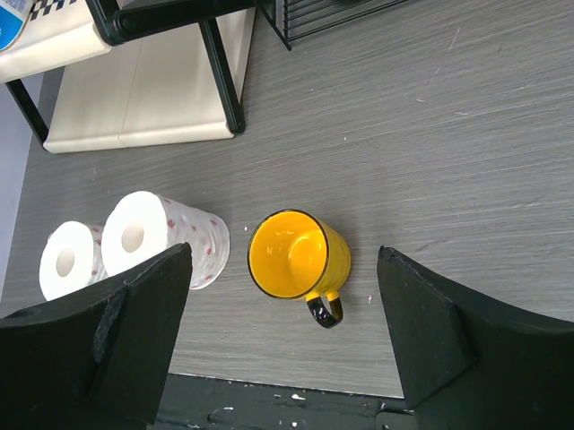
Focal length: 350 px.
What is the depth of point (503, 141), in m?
0.353
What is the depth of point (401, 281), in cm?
11.9
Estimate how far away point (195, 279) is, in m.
0.441
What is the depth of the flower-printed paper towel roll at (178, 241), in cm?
42.2
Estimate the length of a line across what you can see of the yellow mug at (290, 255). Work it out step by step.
True size ~ 10.8 cm
Opposite edges: (253, 234), (342, 285)
Size in pixels = sqrt((342 - 253)**2 + (285 - 234)**2) = 103 px
